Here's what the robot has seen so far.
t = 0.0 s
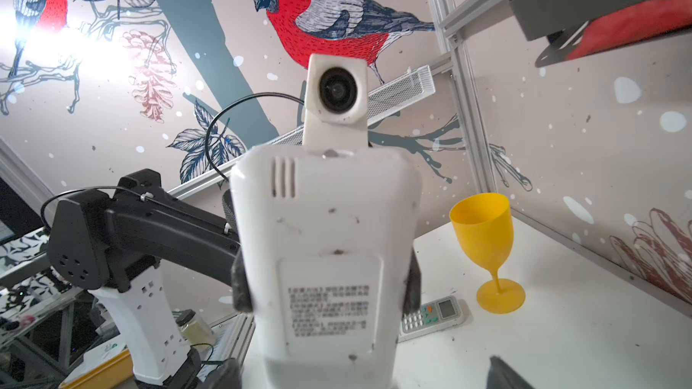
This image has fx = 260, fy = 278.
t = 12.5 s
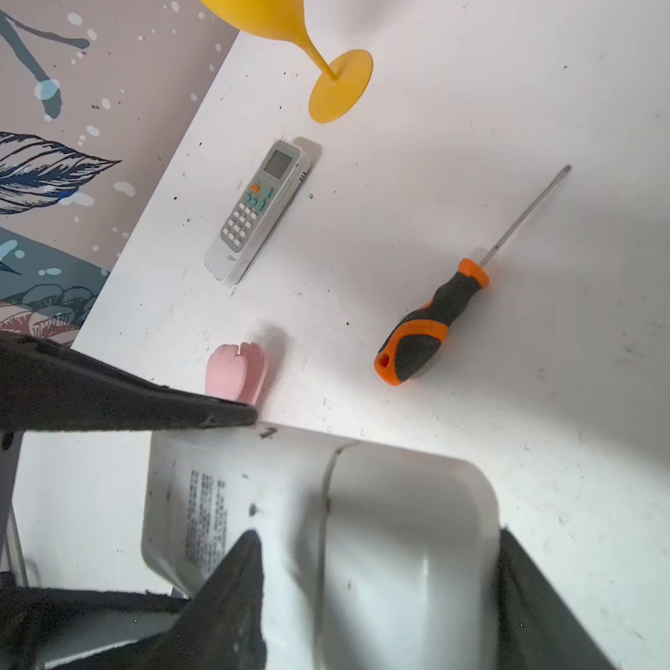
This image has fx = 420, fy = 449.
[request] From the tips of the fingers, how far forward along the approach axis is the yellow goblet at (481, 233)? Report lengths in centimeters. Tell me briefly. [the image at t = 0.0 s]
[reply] 24.4 centimeters ahead.
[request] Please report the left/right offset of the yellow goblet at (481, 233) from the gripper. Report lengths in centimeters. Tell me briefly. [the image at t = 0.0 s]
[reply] 16.3 centimeters to the right, more or less.
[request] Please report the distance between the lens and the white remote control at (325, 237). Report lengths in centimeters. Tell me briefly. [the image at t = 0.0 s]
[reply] Somewhere near 7.0 centimeters.
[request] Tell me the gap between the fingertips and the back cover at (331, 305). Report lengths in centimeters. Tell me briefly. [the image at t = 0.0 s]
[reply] 3.1 centimeters away.
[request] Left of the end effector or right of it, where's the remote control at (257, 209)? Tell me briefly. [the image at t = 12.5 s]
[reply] Left!
